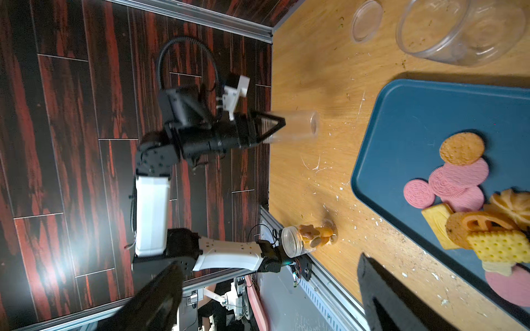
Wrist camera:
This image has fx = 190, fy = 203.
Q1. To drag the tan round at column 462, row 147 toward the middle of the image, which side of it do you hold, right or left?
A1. Left.

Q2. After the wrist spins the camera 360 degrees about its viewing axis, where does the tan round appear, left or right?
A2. Right.

